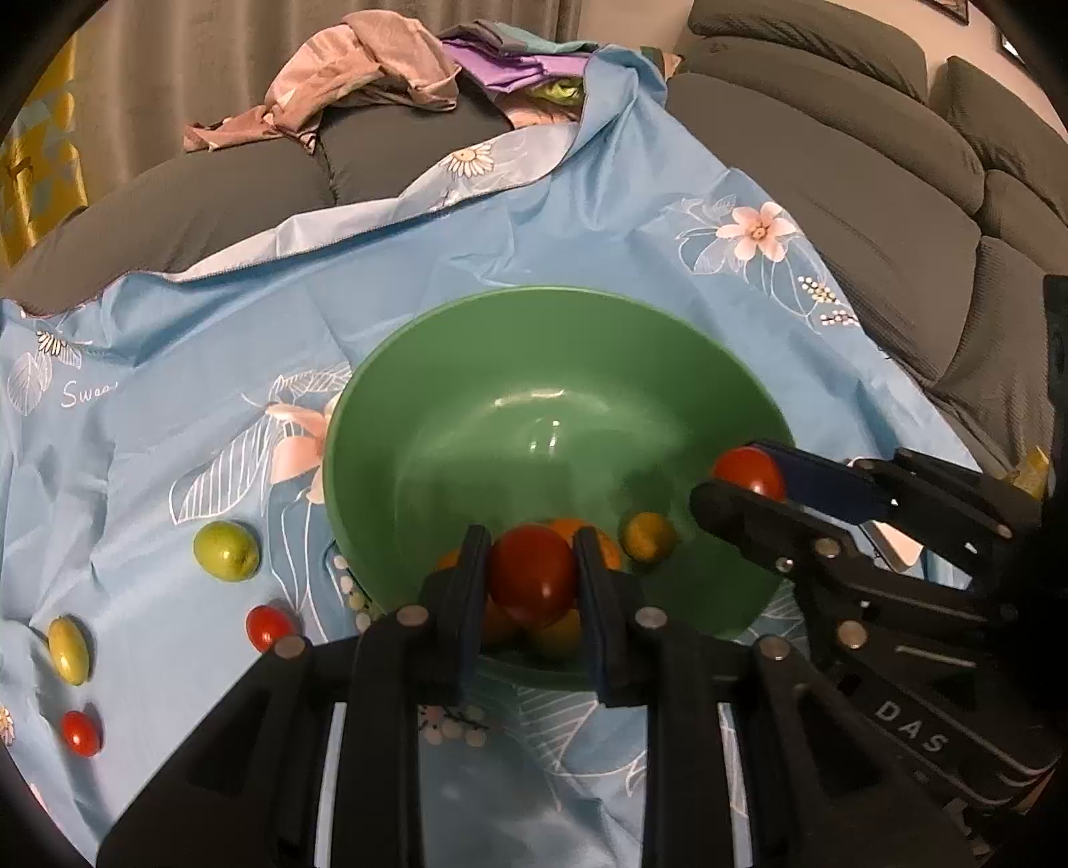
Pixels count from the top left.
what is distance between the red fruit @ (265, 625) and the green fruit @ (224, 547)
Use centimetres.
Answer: 5.0 cm
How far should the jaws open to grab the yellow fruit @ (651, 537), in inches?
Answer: 1.0 in
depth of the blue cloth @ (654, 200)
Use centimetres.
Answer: 51.1 cm
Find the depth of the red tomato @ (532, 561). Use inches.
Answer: 4.0 in
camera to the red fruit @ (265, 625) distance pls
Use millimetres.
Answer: 146 mm
